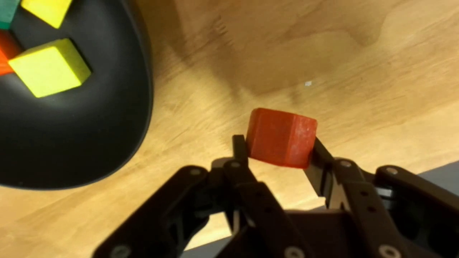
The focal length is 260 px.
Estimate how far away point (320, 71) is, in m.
0.198
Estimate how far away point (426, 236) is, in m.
0.103
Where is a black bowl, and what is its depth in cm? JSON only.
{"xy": [74, 131], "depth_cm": 20.1}
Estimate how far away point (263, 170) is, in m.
0.256
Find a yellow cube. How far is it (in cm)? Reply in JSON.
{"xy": [50, 67], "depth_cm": 17.2}
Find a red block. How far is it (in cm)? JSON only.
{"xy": [281, 133], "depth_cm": 14.6}
